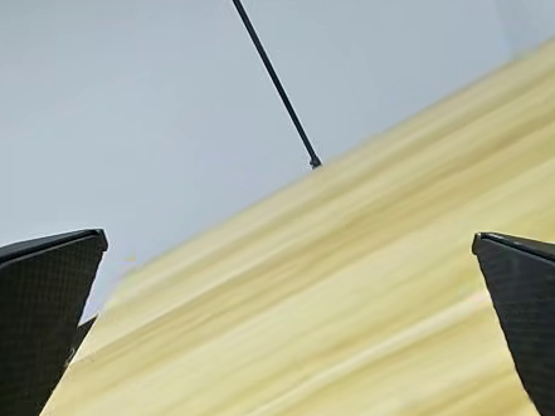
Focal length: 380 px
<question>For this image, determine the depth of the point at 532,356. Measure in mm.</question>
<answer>69 millimeters</answer>
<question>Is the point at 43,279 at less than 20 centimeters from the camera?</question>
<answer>yes</answer>
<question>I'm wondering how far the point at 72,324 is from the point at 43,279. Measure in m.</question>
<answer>0.014 meters</answer>
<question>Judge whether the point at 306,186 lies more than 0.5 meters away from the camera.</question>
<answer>yes</answer>
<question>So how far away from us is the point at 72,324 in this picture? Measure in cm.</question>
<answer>8.3 centimeters</answer>
